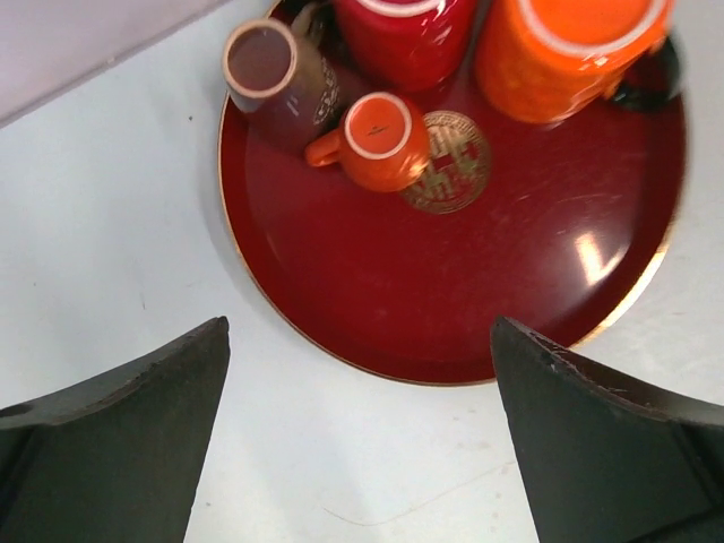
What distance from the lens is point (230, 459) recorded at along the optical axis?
1.118ft

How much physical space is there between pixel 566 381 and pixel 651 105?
259mm

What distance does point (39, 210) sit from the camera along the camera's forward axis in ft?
1.144

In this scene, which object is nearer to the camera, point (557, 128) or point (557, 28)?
point (557, 28)

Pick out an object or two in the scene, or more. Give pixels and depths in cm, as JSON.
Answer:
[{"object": "large orange mug", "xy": [560, 57], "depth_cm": 21.5}, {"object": "brown cup", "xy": [277, 79], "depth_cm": 23.1}, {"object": "small orange cup", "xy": [380, 136], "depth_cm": 25.7}, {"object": "red mug", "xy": [405, 40], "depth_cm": 23.4}]

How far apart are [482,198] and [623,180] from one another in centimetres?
9.4

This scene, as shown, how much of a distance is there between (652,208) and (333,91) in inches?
8.61

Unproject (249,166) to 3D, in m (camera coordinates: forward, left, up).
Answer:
(0.322, 0.083, 0.076)

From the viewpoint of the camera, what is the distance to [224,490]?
1.123 feet

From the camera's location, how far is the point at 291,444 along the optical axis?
1.097ft

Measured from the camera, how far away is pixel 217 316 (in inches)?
13.23

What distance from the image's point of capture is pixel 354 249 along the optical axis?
0.318m

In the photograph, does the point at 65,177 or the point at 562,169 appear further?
the point at 65,177

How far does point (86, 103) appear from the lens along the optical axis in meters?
0.339

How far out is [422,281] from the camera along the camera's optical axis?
1.027ft

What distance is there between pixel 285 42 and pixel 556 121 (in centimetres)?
18.4

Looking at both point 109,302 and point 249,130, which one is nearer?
point 249,130

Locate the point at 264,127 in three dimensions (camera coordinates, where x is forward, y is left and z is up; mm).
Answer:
(273, 61, 89)
